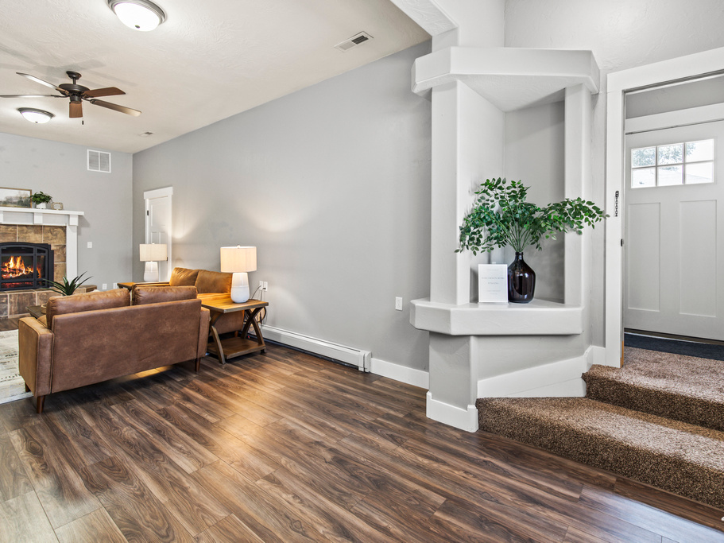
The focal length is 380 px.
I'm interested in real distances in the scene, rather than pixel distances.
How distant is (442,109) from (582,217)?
114 cm

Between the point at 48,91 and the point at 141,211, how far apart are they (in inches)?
109

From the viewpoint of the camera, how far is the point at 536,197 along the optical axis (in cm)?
287

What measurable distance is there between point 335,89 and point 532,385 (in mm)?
3183

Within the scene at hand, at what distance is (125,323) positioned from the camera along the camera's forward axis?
282 centimetres

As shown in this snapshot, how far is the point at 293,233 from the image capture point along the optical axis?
4203 mm

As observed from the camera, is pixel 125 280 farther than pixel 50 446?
Yes

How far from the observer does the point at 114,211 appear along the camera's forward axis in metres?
6.89

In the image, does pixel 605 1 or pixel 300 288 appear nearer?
pixel 605 1

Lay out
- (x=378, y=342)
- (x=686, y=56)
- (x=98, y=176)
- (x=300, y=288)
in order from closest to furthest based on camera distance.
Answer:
(x=686, y=56) < (x=378, y=342) < (x=300, y=288) < (x=98, y=176)

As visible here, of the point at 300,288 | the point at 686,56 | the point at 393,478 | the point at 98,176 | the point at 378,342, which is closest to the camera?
the point at 393,478

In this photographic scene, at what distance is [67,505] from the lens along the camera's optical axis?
1.63m

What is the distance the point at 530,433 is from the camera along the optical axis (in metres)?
2.23

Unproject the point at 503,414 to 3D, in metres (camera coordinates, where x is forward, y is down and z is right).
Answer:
(2.33, 0.87, 0.86)

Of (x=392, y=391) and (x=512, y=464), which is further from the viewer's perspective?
(x=392, y=391)

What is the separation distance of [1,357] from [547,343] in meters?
4.93

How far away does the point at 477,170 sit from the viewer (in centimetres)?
267

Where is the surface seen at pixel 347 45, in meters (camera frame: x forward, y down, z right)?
(3.20, -1.91, -0.13)

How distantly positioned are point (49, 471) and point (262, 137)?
12.4ft

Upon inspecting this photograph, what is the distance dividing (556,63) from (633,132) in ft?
6.14

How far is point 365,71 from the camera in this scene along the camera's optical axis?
3525 mm

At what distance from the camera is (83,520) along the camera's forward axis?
60.7 inches

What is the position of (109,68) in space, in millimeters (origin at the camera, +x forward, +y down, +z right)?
(3614, -1979, -2472)
